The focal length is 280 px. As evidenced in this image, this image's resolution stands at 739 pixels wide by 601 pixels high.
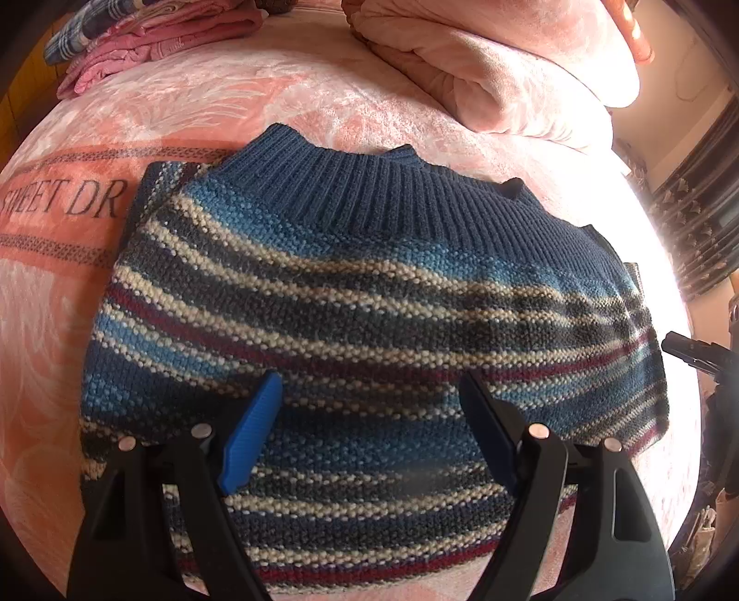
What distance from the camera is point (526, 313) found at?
14.7 cm

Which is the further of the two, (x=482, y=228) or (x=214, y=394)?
(x=482, y=228)

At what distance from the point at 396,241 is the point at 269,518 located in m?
0.146

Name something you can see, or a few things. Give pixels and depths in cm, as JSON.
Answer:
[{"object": "striped knit sweater", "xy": [351, 295], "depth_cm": 12.9}]

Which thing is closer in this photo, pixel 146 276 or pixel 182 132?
pixel 146 276

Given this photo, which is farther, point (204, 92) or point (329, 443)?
point (204, 92)

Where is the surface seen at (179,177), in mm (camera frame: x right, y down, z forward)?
(-120, -79, 135)

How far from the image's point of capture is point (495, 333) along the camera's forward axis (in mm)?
137

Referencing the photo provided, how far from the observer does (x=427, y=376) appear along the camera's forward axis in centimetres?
12.4

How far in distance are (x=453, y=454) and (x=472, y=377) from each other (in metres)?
0.045

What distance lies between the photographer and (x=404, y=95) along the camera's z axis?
0.294 metres

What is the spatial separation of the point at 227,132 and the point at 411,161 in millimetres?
163

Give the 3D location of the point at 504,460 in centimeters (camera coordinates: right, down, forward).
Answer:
(4.2, 4.9, 7.2)

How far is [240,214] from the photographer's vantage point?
5.15 inches

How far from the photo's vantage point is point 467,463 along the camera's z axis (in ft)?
0.390

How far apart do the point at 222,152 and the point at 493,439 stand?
251 millimetres

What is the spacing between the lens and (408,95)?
0.295 m

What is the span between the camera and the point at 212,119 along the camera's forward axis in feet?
0.641
